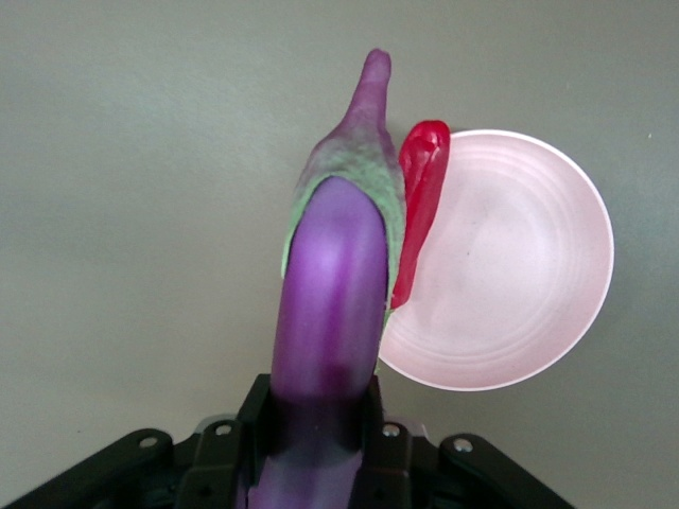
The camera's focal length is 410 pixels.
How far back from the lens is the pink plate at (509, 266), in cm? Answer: 31.8 centimetres
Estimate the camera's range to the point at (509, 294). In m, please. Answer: 0.323 metres
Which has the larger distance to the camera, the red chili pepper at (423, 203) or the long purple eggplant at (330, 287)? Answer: The red chili pepper
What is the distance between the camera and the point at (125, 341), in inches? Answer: 13.7 inches
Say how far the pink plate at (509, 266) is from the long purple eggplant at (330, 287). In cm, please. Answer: 24.7 centimetres
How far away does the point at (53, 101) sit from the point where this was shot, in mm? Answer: 304 millimetres
